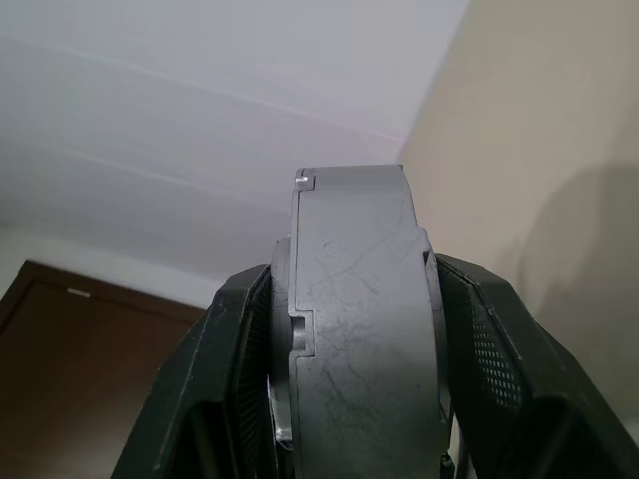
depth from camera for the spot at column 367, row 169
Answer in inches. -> That's 4.1 in.
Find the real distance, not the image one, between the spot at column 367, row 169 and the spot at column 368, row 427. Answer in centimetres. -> 6.3 cm
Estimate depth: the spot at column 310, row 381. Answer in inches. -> Estimated at 2.8 in.
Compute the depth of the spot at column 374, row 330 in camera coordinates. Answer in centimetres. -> It's 7.5 cm away.
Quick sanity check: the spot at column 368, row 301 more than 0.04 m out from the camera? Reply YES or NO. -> YES
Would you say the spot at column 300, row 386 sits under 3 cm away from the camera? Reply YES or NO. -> NO
